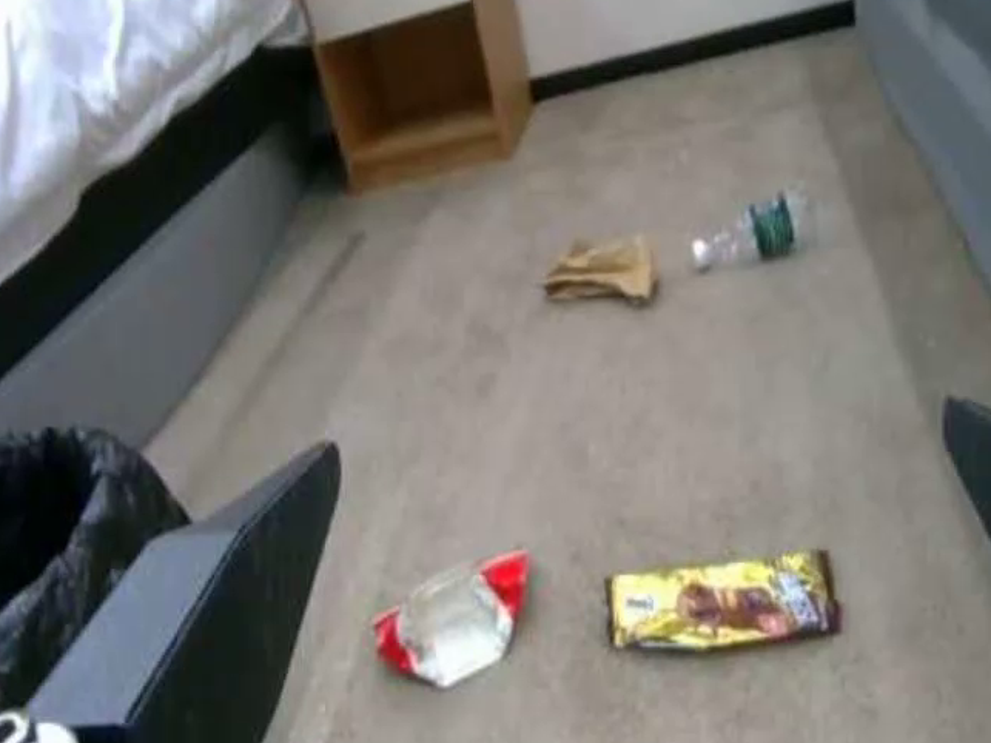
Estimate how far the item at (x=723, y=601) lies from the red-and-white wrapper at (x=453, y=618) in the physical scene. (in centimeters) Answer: About 25.0 centimeters, straight-line.
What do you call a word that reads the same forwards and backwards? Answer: It is called a palindrome.
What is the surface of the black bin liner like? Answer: Wrinkled and creased
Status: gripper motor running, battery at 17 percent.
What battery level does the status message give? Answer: 17 percent
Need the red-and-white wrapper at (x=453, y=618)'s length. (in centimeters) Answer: Best guess, 14.4 centimeters.
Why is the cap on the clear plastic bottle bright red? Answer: The cap on the bottle is white, not red.
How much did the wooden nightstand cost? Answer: I can't tell its price from a photo.
